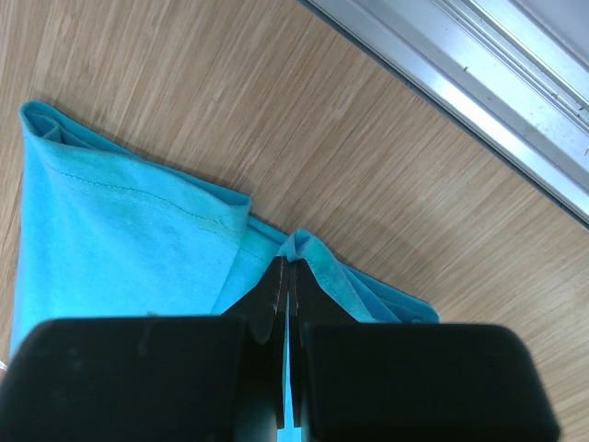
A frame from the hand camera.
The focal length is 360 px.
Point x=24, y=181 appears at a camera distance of 0.17 m.
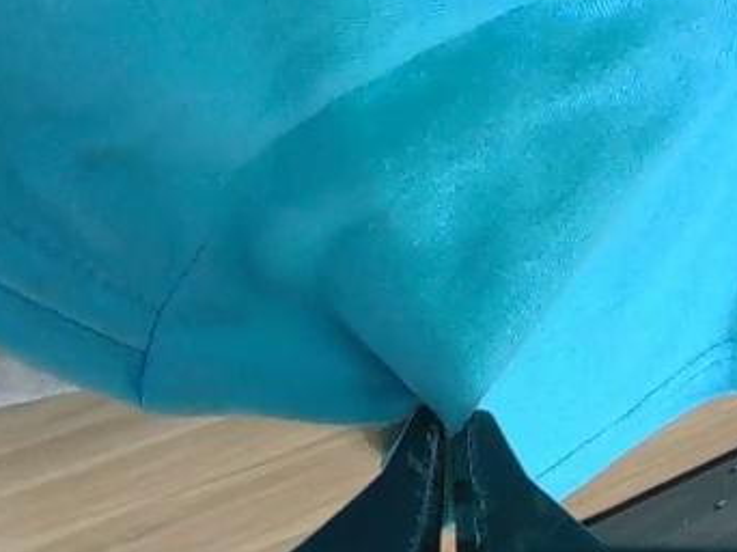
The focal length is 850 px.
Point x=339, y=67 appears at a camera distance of 0.12 m.
